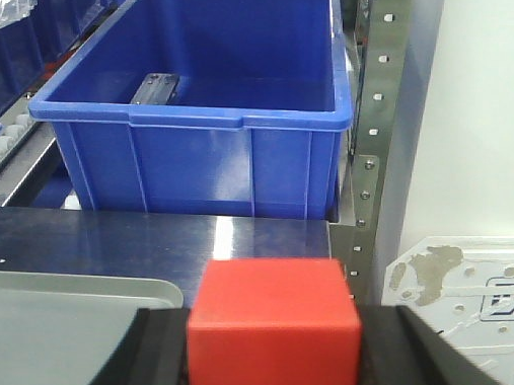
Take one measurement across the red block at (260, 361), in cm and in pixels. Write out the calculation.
Physical span ≈ 3.2 cm
Endpoints: (189, 361), (357, 361)
Apparent span = 357 − 189 = 168 px
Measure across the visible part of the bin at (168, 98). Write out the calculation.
Physical span ≈ 34.2 cm
Endpoints: (37, 94), (351, 104)
Apparent span = √((351 − 37)² + (104 − 94)²) = 314 px
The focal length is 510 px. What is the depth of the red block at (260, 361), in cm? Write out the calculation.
Distance from the camera = focal length × physical span ÷ apparent span = 510 × 3.2 ÷ 168 = 9.7 cm
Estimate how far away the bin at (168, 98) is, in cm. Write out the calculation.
Distance from the camera = focal length × physical span ÷ apparent span = 510 × 34.2 ÷ 314 = 55.5 cm
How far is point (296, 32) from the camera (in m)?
0.906
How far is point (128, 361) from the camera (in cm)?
9.2
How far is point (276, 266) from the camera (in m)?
0.118
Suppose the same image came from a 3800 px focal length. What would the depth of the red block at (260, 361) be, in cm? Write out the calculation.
Distance from the camera = focal length × physical span ÷ apparent span = 3800 × 3.2 ÷ 168 = 72.4 cm
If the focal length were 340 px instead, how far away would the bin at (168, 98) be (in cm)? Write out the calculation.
Distance from the camera = focal length × physical span ÷ apparent span = 340 × 34.2 ÷ 314 = 37.0 cm
